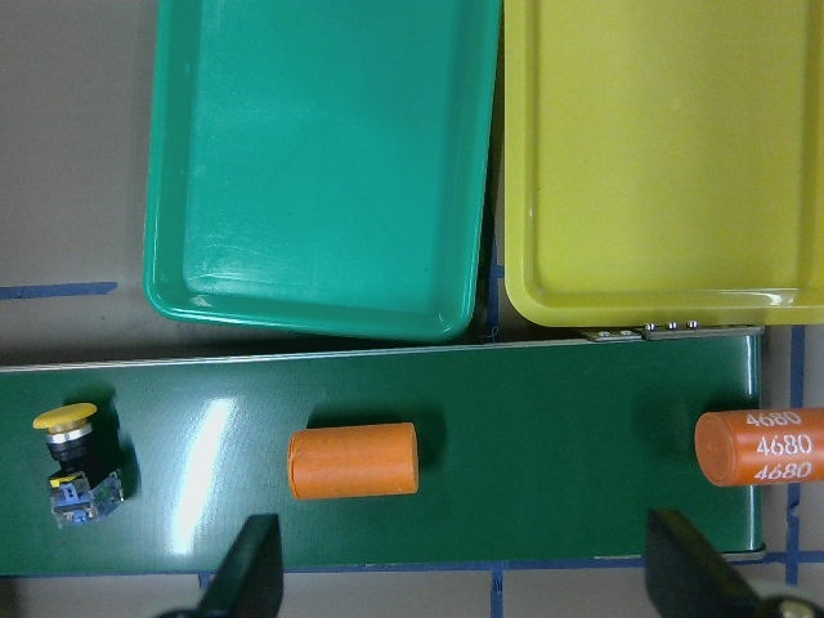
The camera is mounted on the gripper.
The TCP, moving up or down in the tool frame to center on the yellow tray at (664, 135), needs to go 0.156 metres up.
The gap from the gripper tips to the yellow-capped button at (67, 417) is around 0.344 metres.
In my own camera frame, to point at the teal tray at (322, 125) I have to go up.
With the gripper as reference, the teal tray at (322, 125) sits to the left.
Horizontally, the yellow tray at (664, 135) is offset from the gripper to the right.
